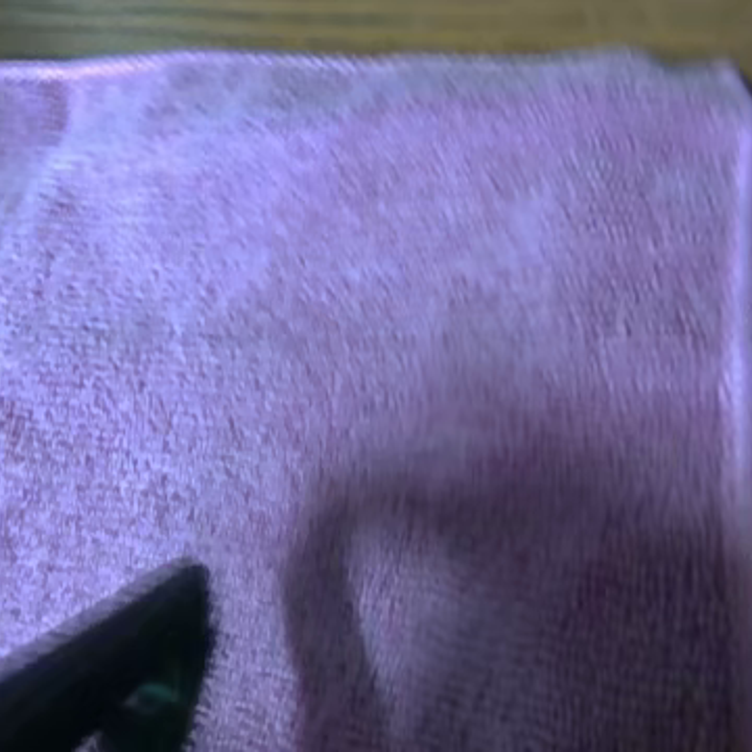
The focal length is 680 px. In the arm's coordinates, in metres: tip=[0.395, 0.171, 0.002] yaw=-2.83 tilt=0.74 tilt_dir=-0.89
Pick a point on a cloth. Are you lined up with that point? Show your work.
Cloth: at (301, 320)
Spot straight below the gripper: (486, 615)
Gap right in the picture ≈ -0.036 m
Gap up in the picture ≈ 0.051 m
Picture right, in the arm's axes = (cos(yaw), sin(yaw)) = (cos(-2.83), sin(-2.83)) = (-0.952, -0.307)
Picture up, in the arm's axes = (-sin(yaw), cos(yaw)) = (0.307, -0.952)
Move = gap right * picture right + gap up * picture up = -0.036 * (-0.952, -0.307) + 0.051 * (0.307, -0.952) = (0.050, -0.037) m
New position = tip + move = (0.395, 0.171) + (0.050, -0.037) = (0.445, 0.134) m
Distance to move = sqrt(0.050^2 + (-0.037)^2) = 0.062 m
Lined up (within 0.02 m)? 0.062 >= 0.02, so no
